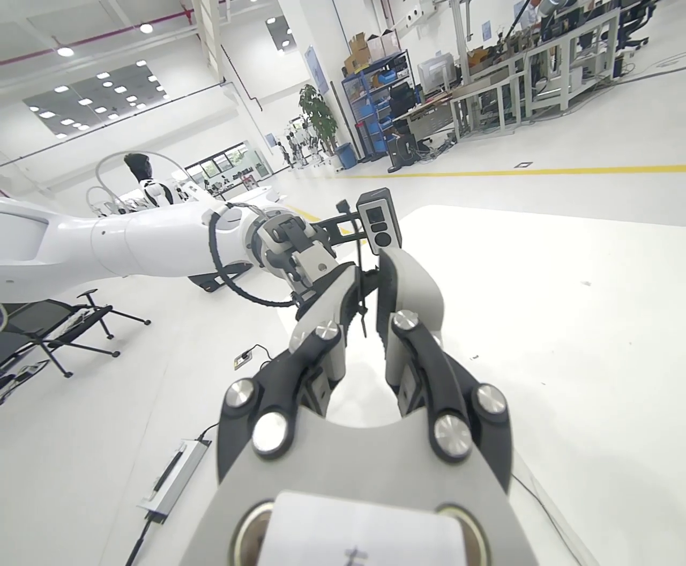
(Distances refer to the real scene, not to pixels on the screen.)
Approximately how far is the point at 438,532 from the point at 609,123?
355.2 cm

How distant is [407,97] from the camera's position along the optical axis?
3.923 metres

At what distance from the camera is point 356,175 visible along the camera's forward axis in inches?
176.56

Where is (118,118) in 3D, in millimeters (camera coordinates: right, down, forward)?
(-5288, -3164, 5151)

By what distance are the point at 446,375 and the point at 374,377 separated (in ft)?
1.096

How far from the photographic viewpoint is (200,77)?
5559 mm

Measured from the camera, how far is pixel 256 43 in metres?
5.363

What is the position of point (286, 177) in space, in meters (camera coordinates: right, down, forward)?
(-1.970, -2.223, 6.080)

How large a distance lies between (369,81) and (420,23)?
1595mm

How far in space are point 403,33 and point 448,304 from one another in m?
5.952

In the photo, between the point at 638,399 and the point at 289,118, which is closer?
the point at 638,399

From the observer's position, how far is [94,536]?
1034 mm

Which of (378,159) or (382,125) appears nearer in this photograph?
(382,125)

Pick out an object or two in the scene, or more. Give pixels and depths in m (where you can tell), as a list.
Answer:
- black folding chair [58, 322]
- potted plant [318, 116]: 4.891 m
- table stand blue shelving [375, 90]: 4.012 m

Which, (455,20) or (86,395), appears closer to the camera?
(86,395)

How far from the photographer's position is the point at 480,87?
128.13 inches

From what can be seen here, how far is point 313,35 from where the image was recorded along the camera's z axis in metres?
3.794

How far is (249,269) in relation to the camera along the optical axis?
115.18 inches
